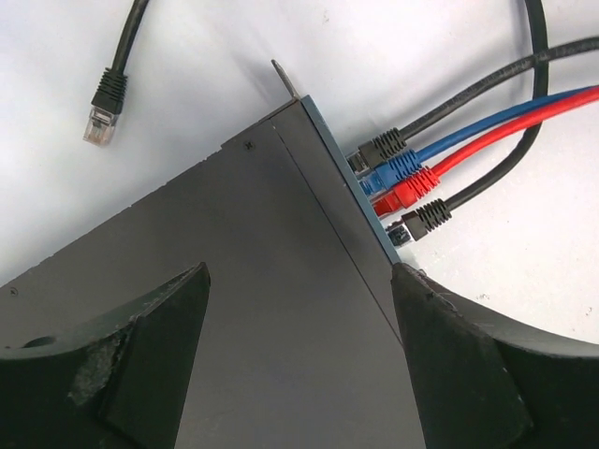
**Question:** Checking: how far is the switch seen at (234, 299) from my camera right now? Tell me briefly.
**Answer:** I'd say 19.1 cm.

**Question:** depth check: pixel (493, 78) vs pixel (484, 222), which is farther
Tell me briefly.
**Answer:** Pixel (484, 222) lies farther out.

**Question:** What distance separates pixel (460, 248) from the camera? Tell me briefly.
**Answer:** Somewhere near 22.0 cm.

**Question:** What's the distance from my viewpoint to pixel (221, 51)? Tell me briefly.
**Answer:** Pixel (221, 51) sits about 19.8 cm away.

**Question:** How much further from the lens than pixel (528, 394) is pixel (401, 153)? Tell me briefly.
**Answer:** Approximately 13.0 cm.

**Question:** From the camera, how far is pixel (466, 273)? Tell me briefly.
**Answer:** 22.4 cm or so.

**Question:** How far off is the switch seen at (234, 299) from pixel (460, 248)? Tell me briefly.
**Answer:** I get 13.6 cm.

